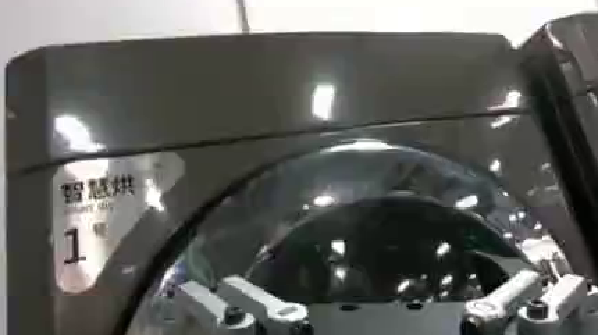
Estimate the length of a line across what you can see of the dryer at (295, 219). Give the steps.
Actual span ≈ 63.0 cm
Edge pixels: (7, 221), (570, 219)
Apparent span = sqrt((570 - 7)^2 + (221 - 219)^2) = 563 px
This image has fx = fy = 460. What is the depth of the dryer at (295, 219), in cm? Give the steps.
Depth = focal length * actual span / apparent span = 460 * 63.0 / 563 = 51.5 cm
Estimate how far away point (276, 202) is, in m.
0.466
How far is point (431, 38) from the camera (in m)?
0.622
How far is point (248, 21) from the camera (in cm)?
138.8
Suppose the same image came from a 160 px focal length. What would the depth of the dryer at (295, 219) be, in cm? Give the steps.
Depth = focal length * actual span / apparent span = 160 * 63.0 / 563 = 17.9 cm
